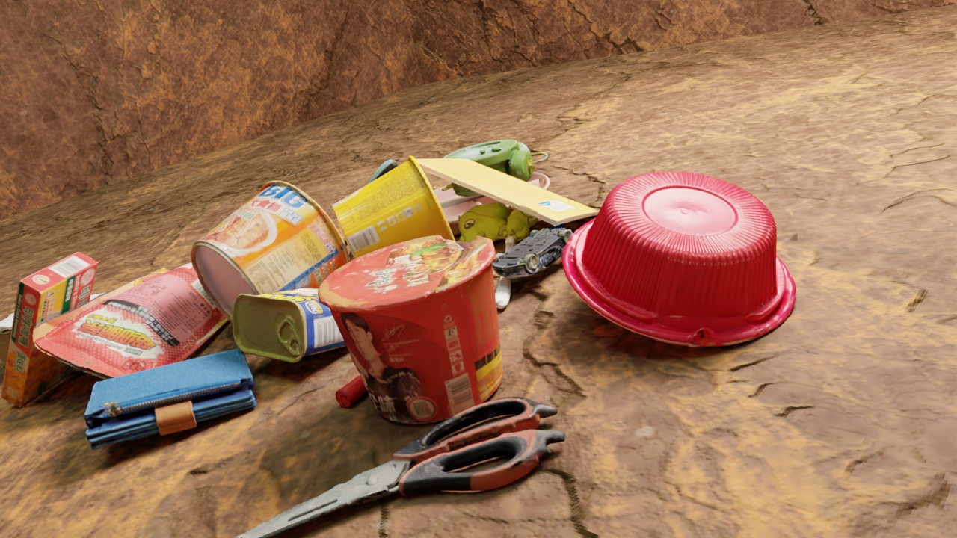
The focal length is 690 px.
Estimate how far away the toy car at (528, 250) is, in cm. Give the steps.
Opposite edges: (501, 277), (567, 228)
Physical size ≈ 8.6 cm
Size in pixels = √((567 − 501)² + (277 − 228)²) = 82 px
Depth = focal length × physical size ÷ size in pixels = 690 × 8.6 ÷ 82 = 72.4 cm
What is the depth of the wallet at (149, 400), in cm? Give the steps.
Opposite edges: (84, 419), (252, 378)
Physical size ≈ 15.3 cm
Size in pixels = √((252 − 84)² + (419 − 378)²) = 173 px
Depth = focal length × physical size ÷ size in pixels = 690 × 15.3 ÷ 173 = 61.0 cm
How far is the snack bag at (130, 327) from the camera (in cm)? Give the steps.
Opposite edges: (38, 349), (196, 274)
Physical size ≈ 19.0 cm
Size in pixels = √((196 − 38)² + (349 − 274)²) = 175 px
Depth = focal length × physical size ÷ size in pixels = 690 × 19.0 ÷ 175 = 74.9 cm
